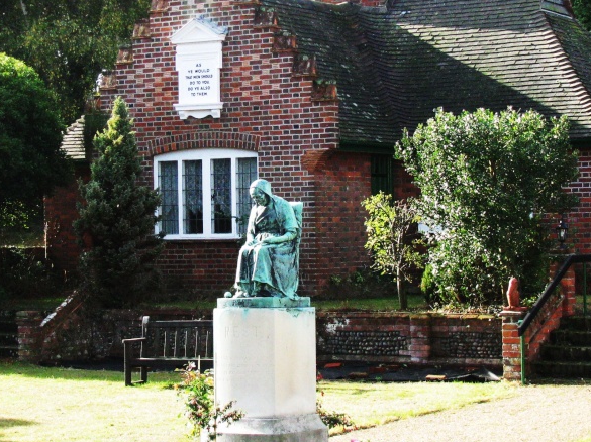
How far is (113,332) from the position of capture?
69.9 ft

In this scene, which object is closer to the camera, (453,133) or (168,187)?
(453,133)

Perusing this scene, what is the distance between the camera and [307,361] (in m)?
10.2

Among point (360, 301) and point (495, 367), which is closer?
point (495, 367)

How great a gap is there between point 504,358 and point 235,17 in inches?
375

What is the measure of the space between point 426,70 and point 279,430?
16481mm

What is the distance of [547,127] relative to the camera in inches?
785

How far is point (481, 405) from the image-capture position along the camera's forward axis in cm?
1436

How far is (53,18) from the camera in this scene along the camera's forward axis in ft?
103

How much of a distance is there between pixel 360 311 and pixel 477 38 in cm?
861

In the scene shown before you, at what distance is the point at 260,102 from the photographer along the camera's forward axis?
2275 centimetres

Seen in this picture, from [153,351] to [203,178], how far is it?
6.67 m

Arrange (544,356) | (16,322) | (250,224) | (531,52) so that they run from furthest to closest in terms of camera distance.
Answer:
(531,52) > (16,322) > (544,356) > (250,224)

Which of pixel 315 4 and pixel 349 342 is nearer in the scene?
pixel 349 342

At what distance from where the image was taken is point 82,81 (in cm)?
3221

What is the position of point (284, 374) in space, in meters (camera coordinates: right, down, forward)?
(-0.09, 1.23, 9.97)

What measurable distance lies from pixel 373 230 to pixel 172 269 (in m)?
4.61

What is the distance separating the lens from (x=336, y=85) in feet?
76.4

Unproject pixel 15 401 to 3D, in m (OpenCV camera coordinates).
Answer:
(-3.49, 2.25, 15.47)

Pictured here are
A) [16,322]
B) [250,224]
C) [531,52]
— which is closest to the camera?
[250,224]

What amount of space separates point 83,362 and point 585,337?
826 cm

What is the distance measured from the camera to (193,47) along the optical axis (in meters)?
23.4

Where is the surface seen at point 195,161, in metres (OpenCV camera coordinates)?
(-1.89, -1.12, 23.43)
